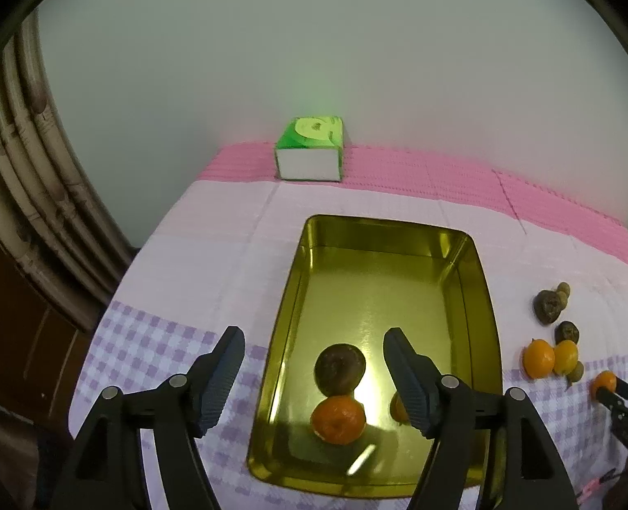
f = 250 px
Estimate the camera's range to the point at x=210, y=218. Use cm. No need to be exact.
33 cm.

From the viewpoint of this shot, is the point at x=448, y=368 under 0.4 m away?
Yes.

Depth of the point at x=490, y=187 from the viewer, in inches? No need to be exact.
14 in.

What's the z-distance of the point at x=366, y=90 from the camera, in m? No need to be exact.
0.36 m.

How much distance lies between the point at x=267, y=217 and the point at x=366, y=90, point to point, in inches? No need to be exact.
11 in.

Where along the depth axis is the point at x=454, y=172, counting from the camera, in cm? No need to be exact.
38 cm.

